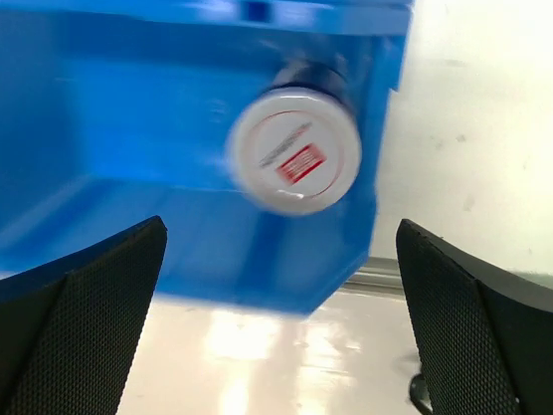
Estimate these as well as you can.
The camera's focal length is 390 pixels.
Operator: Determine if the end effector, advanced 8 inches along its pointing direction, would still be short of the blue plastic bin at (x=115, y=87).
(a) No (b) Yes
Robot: a
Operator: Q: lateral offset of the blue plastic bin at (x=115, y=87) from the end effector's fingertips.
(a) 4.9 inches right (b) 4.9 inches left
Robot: b
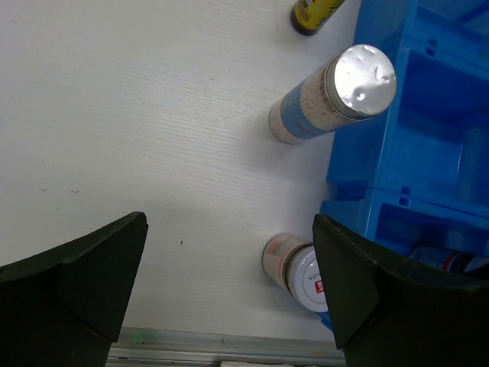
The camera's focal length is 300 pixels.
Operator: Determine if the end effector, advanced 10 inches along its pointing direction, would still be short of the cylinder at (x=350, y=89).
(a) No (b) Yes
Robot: a
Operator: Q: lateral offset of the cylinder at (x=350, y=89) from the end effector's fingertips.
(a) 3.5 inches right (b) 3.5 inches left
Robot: a
